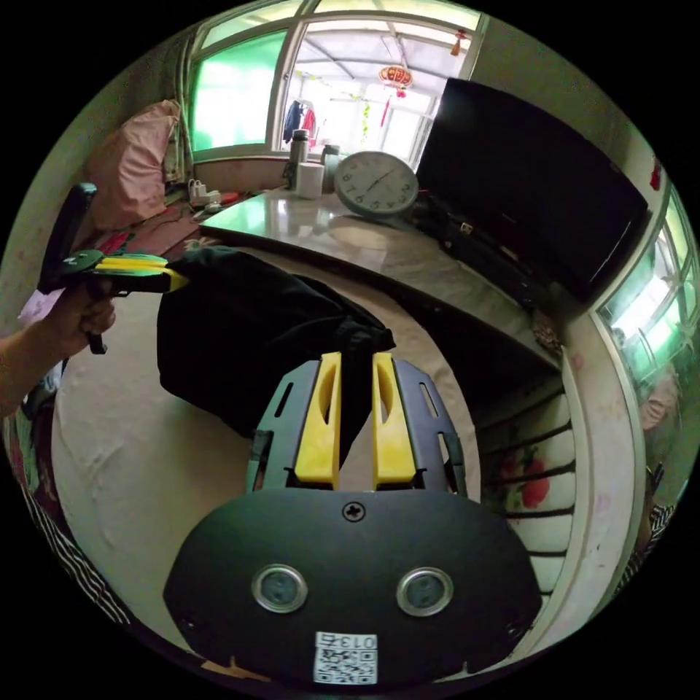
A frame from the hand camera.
Q: Which object has the greater depth, the surface at (489,412) or the surface at (181,459)?
A: The surface at (489,412)
Q: For the log: distance between the surface at (411,234) and the surface at (489,412), in cm?
A: 86.6 cm
Q: The surface at (529,405) — depth, in cm?
A: 60.5 cm
Q: From the camera's point of view, which is nearer: the surface at (421,519) or the surface at (230,486)?
A: The surface at (421,519)
